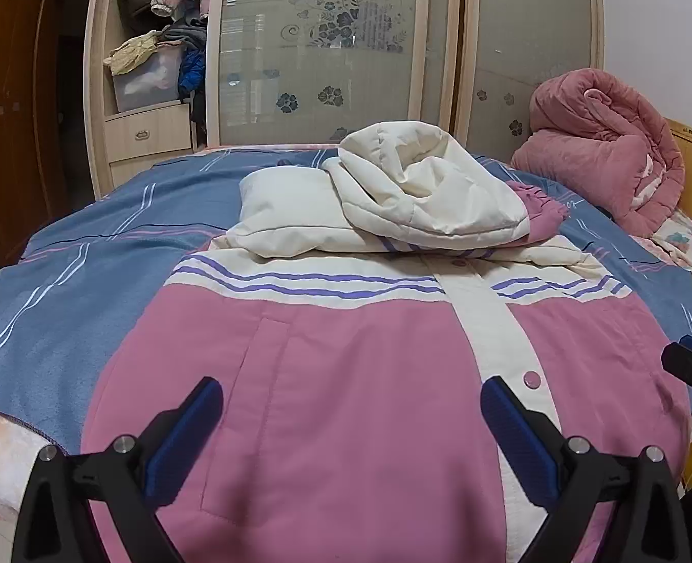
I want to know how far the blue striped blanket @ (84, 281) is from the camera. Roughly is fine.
~26 centimetres

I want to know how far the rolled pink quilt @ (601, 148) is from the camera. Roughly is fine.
~66 centimetres

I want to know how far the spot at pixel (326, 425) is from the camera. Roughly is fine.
~16 centimetres

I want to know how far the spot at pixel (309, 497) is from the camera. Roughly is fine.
~13 centimetres

